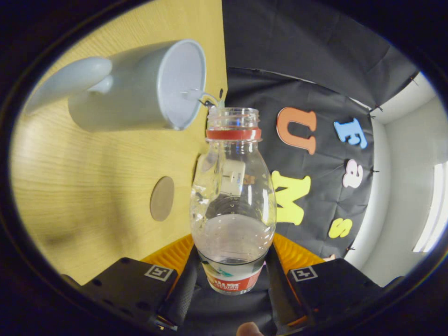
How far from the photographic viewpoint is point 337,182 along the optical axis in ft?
2.934

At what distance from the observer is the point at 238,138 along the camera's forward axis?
0.086 meters

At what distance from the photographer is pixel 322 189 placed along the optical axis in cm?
87.9

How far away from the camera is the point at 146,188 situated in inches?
10.01

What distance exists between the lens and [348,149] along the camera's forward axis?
922mm

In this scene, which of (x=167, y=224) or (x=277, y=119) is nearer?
(x=167, y=224)

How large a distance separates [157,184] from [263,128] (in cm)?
75.5

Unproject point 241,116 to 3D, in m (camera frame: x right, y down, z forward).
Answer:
(0.010, -0.035, 0.085)

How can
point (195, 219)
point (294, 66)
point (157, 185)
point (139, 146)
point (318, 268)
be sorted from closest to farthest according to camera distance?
point (318, 268) < point (195, 219) < point (139, 146) < point (157, 185) < point (294, 66)

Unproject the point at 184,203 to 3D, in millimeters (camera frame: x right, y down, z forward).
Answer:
(-113, 114, 416)

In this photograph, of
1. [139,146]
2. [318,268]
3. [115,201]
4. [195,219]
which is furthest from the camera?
[139,146]

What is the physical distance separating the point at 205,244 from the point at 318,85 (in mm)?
1419

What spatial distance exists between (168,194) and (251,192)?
28.4 centimetres

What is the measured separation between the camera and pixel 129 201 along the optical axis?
207mm

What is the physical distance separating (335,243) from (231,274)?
4.450 feet

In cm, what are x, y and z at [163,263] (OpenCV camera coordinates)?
(-4.3, 7.5, 8.0)

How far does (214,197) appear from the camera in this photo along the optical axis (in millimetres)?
90

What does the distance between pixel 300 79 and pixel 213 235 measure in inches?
51.66

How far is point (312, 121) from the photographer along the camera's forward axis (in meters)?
0.904

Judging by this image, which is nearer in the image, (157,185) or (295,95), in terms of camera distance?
(157,185)

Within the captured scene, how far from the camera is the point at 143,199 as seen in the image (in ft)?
0.800

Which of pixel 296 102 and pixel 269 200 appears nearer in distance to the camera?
pixel 269 200

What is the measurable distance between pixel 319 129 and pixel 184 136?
3.122 feet
